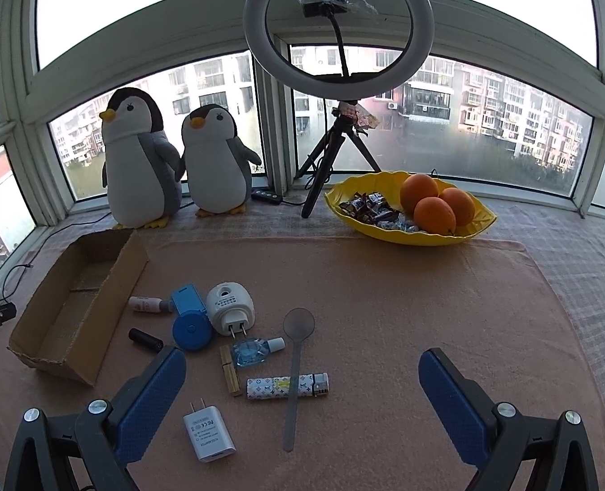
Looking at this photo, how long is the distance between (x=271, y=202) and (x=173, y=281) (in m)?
0.25

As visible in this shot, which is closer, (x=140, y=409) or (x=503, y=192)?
(x=140, y=409)

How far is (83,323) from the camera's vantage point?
0.24 metres

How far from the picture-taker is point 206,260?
422 millimetres

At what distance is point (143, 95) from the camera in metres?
0.42

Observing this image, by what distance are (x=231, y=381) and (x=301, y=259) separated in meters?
0.21

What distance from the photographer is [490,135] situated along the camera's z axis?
20.03 inches

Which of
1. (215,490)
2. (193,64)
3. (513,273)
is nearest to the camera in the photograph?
(215,490)

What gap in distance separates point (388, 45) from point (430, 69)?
0.367ft

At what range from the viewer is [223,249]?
1.444 ft

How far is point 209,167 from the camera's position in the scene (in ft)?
1.54

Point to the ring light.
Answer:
(338, 24)

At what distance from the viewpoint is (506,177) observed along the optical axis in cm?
56.6

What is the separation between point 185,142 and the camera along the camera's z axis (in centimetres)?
45.7

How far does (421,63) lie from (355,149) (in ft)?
0.92

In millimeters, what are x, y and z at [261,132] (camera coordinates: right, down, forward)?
(-84, -236, 538)

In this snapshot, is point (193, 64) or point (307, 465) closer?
point (307, 465)

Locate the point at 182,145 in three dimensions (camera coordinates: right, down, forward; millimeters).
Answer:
(-247, -212, 517)
